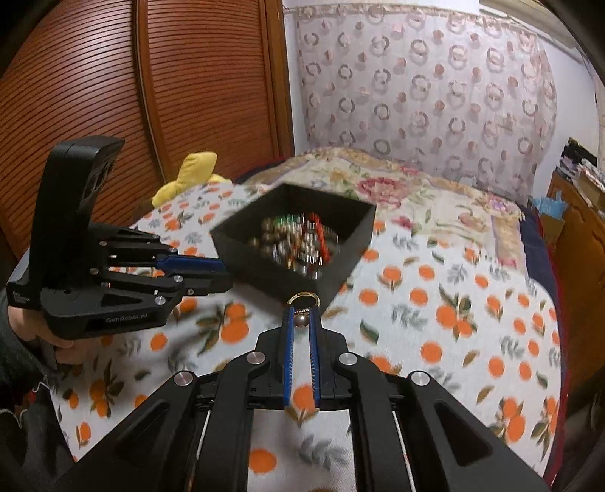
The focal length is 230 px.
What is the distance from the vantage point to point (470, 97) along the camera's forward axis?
1102 millimetres

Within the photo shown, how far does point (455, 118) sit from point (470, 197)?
91.8cm

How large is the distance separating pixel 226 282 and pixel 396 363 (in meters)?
0.153

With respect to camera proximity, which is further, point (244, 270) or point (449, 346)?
point (244, 270)

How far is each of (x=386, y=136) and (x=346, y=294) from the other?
6.442ft

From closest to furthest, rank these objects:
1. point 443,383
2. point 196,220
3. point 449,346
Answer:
point 443,383, point 449,346, point 196,220

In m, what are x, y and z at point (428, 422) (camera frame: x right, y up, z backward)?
(0.036, -0.047, -0.046)

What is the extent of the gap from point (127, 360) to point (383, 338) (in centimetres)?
24.9

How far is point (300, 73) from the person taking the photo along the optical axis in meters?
1.717

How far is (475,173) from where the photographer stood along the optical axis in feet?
4.727

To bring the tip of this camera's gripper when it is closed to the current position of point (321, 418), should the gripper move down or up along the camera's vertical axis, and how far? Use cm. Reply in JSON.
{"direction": "down", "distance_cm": 8.0}

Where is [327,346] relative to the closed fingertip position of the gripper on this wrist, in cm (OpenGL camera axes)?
(1.0, -0.1, 3.9)

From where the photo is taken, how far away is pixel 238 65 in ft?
2.682

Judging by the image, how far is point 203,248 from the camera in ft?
0.970

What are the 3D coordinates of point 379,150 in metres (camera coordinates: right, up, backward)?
(0.695, 0.930, -1.843)

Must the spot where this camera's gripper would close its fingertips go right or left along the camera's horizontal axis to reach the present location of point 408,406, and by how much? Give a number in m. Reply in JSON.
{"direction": "right", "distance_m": 0.035}

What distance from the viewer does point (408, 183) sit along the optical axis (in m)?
1.050

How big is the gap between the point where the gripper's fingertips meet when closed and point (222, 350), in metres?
0.099

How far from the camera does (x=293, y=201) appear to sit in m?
0.299

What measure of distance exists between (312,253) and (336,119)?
2082 millimetres

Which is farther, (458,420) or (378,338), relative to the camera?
(378,338)

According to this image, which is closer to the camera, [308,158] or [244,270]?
[244,270]

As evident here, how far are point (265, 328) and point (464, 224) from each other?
919 mm

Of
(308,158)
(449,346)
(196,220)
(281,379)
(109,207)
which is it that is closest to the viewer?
(281,379)

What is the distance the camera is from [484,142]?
48.96 inches

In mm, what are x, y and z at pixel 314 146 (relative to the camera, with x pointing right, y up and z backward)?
(136, 1097, -2169)

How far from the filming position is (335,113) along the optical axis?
183.4cm
